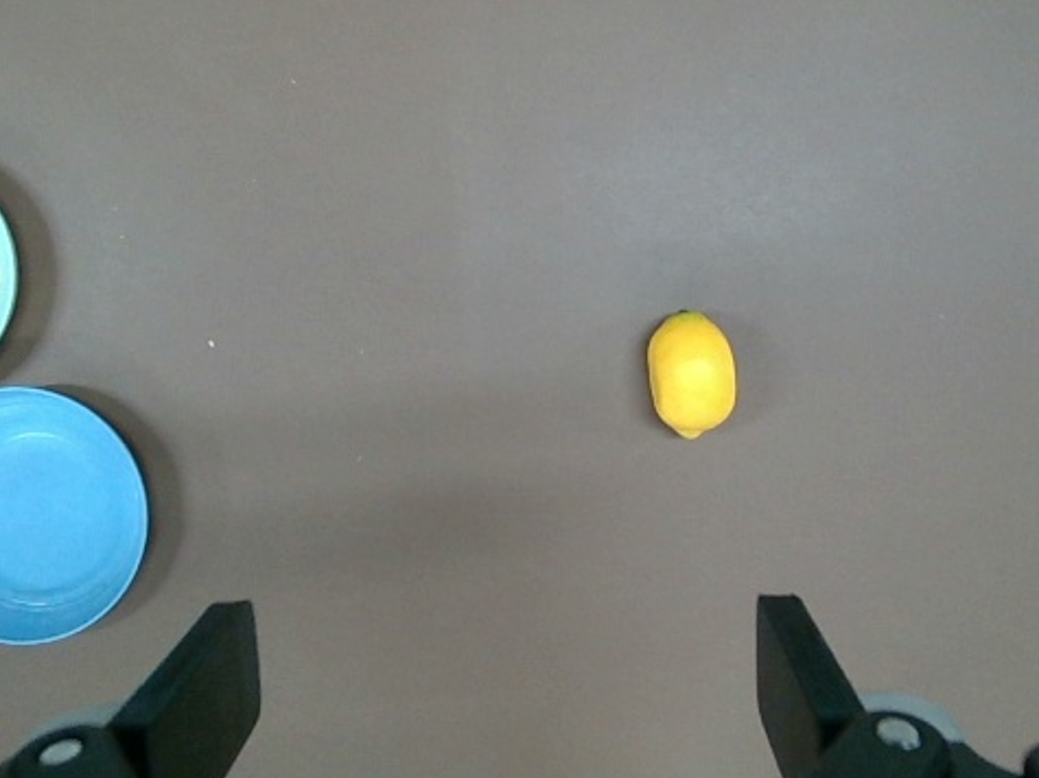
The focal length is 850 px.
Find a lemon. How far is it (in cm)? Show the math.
Position in the image: (692, 355)
Endpoints: (691, 311), (691, 438)
Apparent span = 438 − 311 = 127 px
Real span ≈ 9.2 cm
Depth = focal length × real span ÷ apparent span = 850 × 9.2 ÷ 127 = 61.6 cm
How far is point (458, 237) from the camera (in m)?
0.65
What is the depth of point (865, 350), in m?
0.65
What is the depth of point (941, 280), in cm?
64.1
